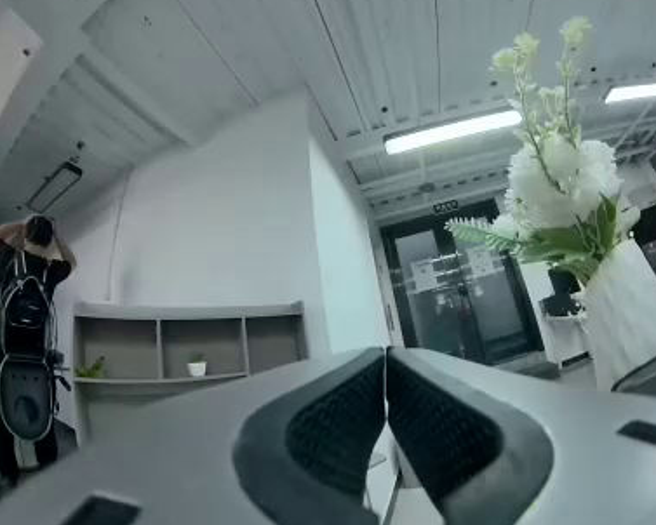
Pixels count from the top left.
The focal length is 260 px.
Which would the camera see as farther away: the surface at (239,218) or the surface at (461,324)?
surface at (461,324)

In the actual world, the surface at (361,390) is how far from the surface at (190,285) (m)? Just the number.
1.75

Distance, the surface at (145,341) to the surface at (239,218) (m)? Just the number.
0.89

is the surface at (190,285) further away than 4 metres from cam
no

